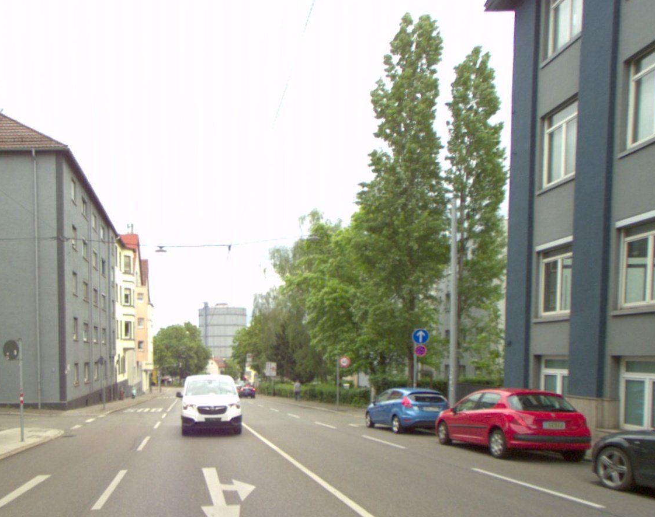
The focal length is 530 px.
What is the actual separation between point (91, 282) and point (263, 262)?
21.0 meters

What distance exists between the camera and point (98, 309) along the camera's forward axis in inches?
1391

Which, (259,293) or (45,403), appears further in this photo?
(259,293)

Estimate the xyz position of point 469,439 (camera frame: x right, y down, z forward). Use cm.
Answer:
(315, 418, 1288)

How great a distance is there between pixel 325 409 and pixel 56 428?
17522 mm

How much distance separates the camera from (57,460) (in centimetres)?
1059

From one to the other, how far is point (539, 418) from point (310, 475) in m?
5.11

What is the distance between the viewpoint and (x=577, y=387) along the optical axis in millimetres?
15976

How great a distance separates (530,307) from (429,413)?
14.6 feet

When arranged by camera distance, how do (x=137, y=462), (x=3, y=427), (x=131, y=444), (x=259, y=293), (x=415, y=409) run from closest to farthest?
(x=137, y=462) → (x=131, y=444) → (x=415, y=409) → (x=3, y=427) → (x=259, y=293)

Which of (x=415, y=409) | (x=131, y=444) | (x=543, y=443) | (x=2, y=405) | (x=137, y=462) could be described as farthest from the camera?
(x=2, y=405)

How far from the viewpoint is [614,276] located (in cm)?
1557

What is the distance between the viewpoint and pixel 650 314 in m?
14.4

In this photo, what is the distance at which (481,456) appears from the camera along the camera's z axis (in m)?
13.0

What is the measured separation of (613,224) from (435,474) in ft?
29.0

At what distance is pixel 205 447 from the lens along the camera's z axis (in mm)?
12562

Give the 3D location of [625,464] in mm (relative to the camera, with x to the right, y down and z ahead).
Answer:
(4176, 3051, 8610)

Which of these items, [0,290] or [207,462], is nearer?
[207,462]

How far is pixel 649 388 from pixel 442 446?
4660mm

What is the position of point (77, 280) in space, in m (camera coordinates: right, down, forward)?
(-14.56, 0.90, 29.23)

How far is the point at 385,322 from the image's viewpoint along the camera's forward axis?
2927 centimetres

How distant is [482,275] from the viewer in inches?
1156

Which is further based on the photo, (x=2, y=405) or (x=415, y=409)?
(x=2, y=405)
